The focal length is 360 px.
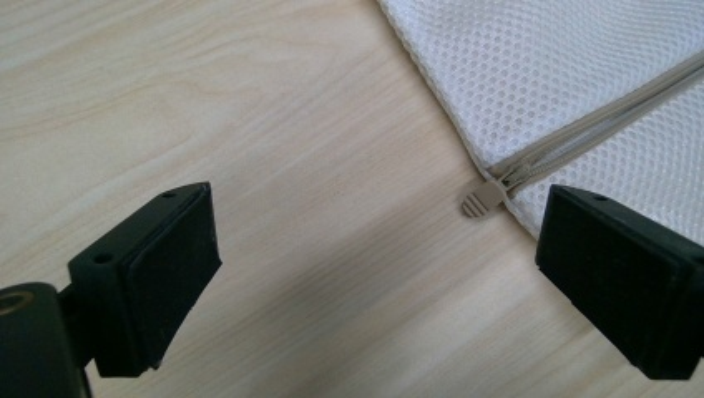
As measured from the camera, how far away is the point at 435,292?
0.457 ft

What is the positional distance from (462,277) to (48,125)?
6.78 inches

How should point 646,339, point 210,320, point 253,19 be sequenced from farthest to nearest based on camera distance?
point 253,19 → point 210,320 → point 646,339

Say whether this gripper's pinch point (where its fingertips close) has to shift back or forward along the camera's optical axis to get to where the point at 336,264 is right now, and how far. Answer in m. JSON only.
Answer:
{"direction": "forward", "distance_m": 0.025}

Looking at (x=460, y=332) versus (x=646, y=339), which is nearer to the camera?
(x=646, y=339)

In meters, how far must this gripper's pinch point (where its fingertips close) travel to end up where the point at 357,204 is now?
0.031

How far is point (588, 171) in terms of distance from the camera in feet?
0.502

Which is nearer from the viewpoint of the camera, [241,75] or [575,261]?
[575,261]

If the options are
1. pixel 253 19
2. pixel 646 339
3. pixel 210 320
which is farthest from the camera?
pixel 253 19

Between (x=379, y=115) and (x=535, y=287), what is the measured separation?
0.094m

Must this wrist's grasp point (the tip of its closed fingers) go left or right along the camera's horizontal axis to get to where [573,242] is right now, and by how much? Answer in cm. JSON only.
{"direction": "right", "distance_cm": 4.3}

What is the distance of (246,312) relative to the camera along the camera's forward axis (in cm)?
13.2

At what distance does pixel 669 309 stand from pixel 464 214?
8.4cm

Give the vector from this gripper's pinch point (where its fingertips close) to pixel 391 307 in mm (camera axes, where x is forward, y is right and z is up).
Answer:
(23, 5, -34)

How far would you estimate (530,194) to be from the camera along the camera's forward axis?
0.149 m

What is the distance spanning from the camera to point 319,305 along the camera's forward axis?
13.5 centimetres

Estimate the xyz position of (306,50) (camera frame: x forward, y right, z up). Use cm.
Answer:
(15.4, -2.0, 6.4)

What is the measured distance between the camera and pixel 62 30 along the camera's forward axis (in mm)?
147

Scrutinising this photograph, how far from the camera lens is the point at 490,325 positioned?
0.456 ft

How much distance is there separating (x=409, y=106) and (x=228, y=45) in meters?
0.081

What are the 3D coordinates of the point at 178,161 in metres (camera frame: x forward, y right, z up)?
(0.141, -0.068, 0.015)

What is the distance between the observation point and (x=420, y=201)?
5.73 inches

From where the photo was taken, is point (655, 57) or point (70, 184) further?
point (655, 57)

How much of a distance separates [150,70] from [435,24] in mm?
124

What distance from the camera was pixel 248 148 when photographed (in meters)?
0.144

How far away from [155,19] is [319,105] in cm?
7.9

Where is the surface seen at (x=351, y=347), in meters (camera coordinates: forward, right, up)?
(0.133, 0.000, -0.055)
